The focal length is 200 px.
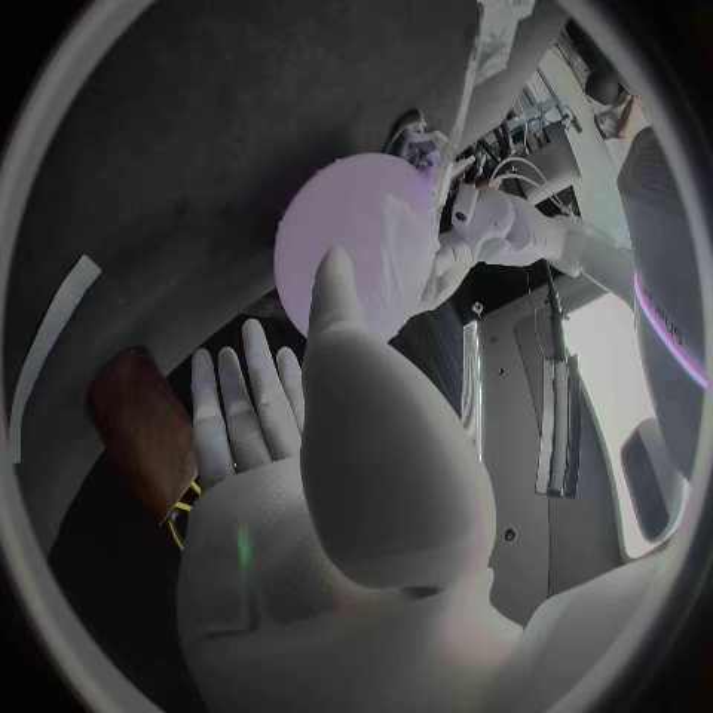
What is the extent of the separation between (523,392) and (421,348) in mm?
1087

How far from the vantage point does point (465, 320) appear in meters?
2.83

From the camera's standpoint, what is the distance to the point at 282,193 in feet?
0.51

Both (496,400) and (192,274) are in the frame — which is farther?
(496,400)

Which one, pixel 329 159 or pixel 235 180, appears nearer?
pixel 235 180

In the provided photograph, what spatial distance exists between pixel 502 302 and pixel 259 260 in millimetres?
3203

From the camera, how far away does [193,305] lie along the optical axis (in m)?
0.17

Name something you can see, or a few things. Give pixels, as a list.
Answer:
- balloon (351, 239)

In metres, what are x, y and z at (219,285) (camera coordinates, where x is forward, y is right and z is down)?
(0.191, -0.148, -0.063)

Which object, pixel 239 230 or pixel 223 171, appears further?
pixel 239 230

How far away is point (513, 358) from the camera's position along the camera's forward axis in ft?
5.75

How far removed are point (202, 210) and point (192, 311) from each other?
117 mm

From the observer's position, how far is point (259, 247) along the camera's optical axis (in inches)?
7.84

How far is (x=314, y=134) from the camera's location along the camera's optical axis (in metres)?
0.12

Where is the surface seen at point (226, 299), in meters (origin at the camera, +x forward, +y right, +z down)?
(0.230, -0.164, -0.060)

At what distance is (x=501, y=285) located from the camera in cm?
231.6

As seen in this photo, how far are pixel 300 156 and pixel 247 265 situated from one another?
123 millimetres

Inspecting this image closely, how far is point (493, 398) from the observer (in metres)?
1.68
